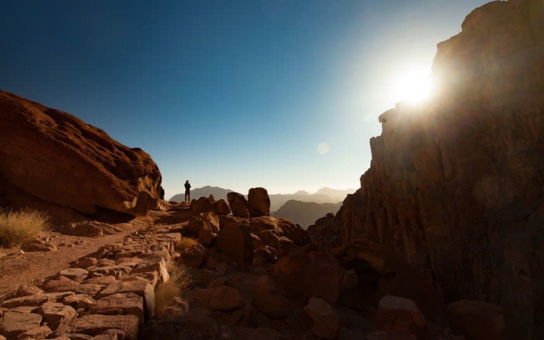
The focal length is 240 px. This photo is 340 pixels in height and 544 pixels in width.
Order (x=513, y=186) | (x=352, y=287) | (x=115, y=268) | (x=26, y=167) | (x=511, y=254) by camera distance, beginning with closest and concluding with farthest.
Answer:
(x=115, y=268), (x=352, y=287), (x=26, y=167), (x=511, y=254), (x=513, y=186)

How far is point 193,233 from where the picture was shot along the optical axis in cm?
994

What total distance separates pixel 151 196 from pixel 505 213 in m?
22.7

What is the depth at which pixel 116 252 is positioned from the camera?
20.1 feet

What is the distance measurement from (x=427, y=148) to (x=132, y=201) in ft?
84.5

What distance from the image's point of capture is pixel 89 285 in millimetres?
3973

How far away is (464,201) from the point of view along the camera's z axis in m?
19.1

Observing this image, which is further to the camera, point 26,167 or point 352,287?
point 26,167

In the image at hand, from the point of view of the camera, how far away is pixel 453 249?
1909 cm

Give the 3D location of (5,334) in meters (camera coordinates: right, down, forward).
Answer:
(-2.78, 1.72, 2.49)

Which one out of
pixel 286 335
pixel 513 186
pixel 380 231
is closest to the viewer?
pixel 286 335

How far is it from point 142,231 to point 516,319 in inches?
475

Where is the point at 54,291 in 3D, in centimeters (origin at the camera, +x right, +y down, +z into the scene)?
(-337, 188, 369)

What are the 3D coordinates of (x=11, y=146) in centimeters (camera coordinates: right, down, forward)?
(-945, -84, 864)

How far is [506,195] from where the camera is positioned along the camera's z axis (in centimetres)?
1670

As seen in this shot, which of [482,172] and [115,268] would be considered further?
[482,172]

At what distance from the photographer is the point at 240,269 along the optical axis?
752cm

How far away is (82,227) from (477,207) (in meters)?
24.6

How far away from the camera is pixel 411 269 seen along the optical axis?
8195 millimetres

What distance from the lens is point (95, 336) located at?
8.43 ft

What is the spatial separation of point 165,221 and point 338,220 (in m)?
41.7

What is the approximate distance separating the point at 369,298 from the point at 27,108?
14621mm

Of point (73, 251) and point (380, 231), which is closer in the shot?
point (73, 251)
